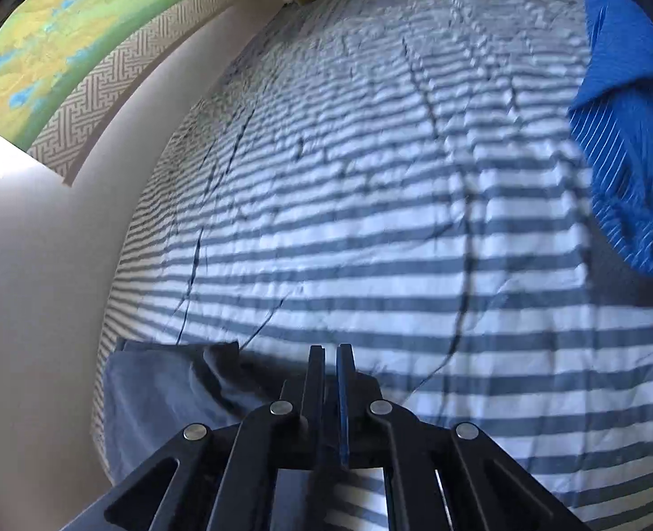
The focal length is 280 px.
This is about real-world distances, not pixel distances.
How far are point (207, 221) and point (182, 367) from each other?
23.0 centimetres

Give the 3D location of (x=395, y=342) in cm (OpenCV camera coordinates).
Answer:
(4.2, 4.6, 15.9)

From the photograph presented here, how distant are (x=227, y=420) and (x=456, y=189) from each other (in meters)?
0.213

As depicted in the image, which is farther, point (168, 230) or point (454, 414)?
point (168, 230)

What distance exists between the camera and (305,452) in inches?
2.40

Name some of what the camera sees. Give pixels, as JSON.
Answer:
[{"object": "bright blue pinstriped garment", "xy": [631, 149]}]

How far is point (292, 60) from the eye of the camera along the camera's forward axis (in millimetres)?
443

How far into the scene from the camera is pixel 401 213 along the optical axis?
188 mm

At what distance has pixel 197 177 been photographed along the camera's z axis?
0.452m

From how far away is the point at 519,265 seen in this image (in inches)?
5.15

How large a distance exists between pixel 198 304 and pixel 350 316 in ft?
0.665

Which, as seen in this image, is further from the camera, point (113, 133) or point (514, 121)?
point (113, 133)

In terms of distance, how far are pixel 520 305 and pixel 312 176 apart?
211 millimetres

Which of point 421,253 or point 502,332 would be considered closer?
point 502,332

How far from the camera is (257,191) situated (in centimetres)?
30.6

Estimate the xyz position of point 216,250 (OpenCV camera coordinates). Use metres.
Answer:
(-0.132, -0.019, 0.313)

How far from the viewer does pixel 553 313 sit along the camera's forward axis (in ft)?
0.363

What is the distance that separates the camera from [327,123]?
279 millimetres
